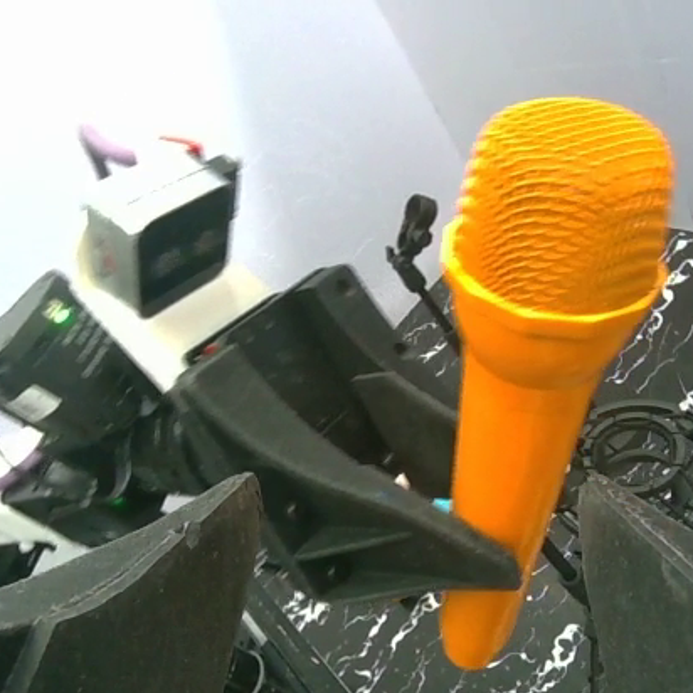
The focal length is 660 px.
> What is the projected distance from the fingertips to the microphone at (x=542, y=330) along the approach direction?
17 mm
> Quick one: lateral offset from the jaws to the microphone?
a. left 26 mm b. right 26 mm
b
